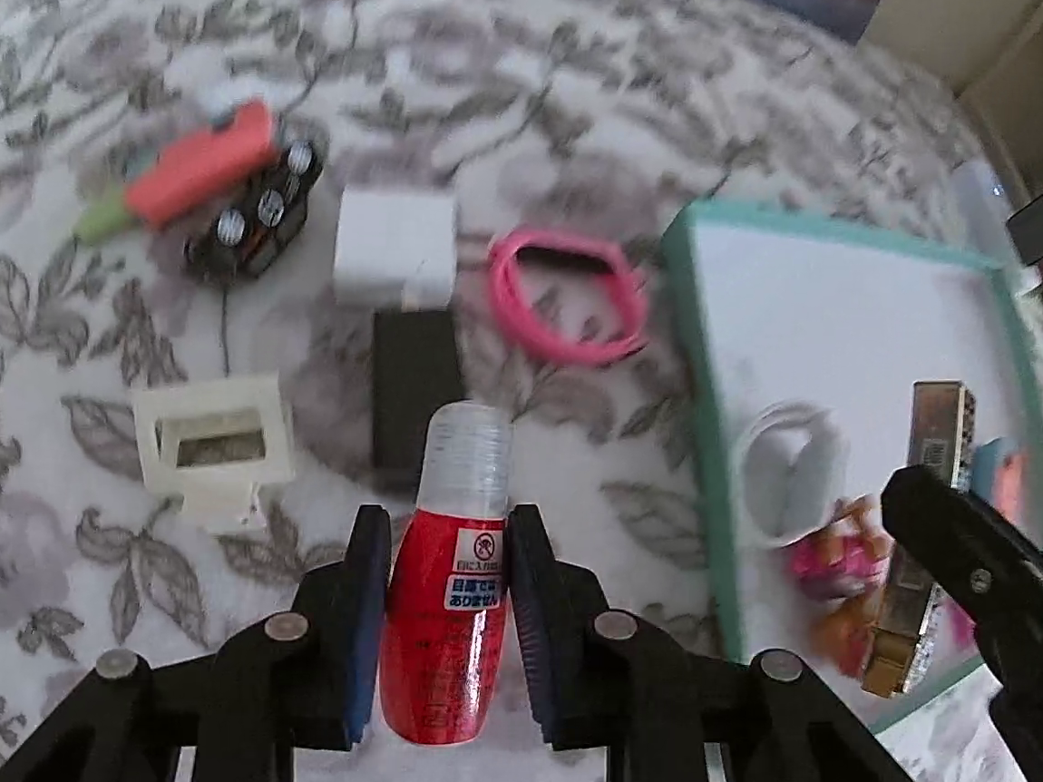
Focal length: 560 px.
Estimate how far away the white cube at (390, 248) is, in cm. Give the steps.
True size ≈ 4.3 cm
Opposite edges: (334, 245), (457, 252)
Size in pixels = √((457 − 334)² + (252 − 245)²) = 123 px
Depth = focal length × true size / size in pixels = 560 × 4.3 / 123 = 19.6 cm
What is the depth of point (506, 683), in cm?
16.8
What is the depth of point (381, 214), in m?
0.190
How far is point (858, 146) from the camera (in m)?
0.274
